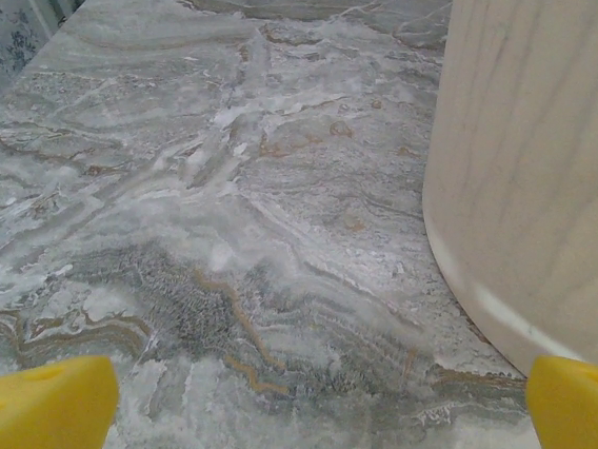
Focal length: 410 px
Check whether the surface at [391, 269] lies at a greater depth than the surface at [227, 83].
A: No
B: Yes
A: No

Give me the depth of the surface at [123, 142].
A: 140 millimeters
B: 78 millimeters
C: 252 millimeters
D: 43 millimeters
C: 252 millimeters

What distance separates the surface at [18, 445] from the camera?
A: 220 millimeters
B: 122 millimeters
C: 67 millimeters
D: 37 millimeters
C: 67 millimeters

